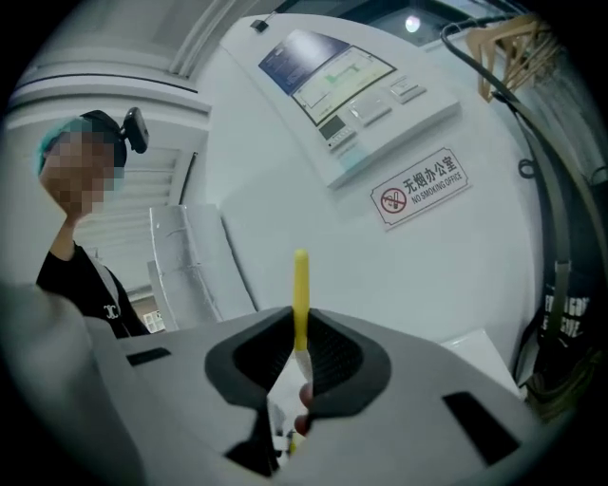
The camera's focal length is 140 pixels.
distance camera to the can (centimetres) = not in this picture
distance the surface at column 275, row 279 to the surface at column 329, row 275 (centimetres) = 25.2
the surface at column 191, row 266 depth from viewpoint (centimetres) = 53.2
